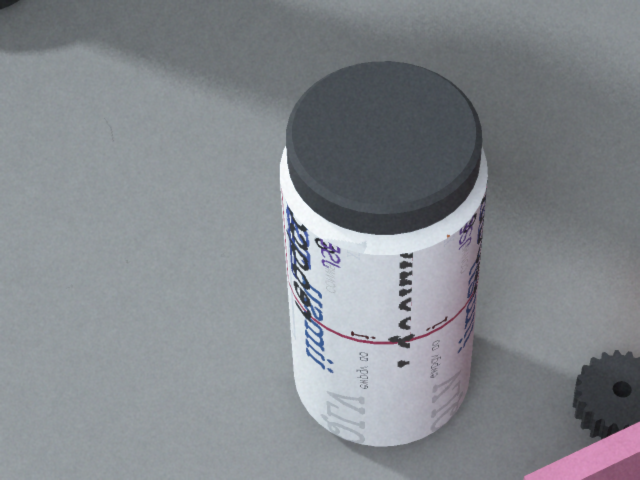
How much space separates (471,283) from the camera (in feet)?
1.900

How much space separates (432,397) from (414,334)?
1.91 inches

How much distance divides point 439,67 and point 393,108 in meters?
0.212

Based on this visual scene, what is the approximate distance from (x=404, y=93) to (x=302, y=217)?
0.051m

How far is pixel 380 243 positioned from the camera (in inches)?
21.02

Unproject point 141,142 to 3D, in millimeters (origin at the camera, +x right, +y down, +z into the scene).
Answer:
(-76, -42, 730)

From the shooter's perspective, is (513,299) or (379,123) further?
(513,299)

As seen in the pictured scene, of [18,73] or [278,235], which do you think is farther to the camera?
[18,73]

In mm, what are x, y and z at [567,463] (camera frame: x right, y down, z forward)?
(72, 65, 501)

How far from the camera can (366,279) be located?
1.793 ft

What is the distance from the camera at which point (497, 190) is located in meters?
0.710

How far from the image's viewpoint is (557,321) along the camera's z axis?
67.2 centimetres

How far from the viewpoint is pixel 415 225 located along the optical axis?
52.9cm

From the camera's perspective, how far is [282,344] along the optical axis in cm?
66.9

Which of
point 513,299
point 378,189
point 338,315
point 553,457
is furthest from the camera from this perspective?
point 513,299

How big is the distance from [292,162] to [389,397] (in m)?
0.113

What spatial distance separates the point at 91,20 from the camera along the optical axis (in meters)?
0.772

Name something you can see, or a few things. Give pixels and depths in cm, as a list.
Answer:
- gear (608, 394): 63.7 cm
